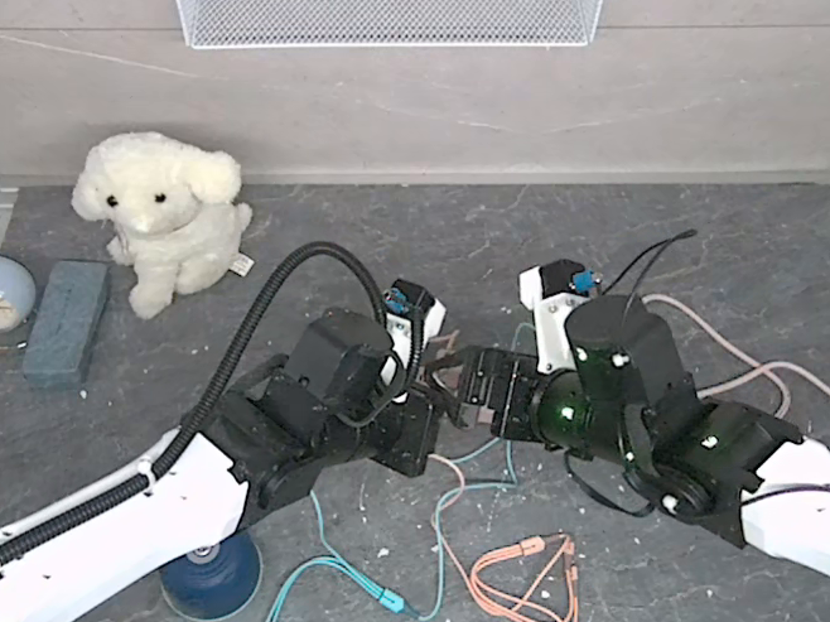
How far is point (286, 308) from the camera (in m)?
1.10
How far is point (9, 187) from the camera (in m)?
1.26
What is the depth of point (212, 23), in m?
0.98
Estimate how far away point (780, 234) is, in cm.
117.8
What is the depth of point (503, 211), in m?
1.20
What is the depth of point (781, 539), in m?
0.55
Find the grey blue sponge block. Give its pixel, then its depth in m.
(72, 303), 1.067 m
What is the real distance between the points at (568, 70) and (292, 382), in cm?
66.9
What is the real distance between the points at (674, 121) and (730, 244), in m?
0.18
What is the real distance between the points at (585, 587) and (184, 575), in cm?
38.3
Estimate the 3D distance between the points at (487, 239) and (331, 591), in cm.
48.9
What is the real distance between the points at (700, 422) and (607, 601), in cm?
33.5
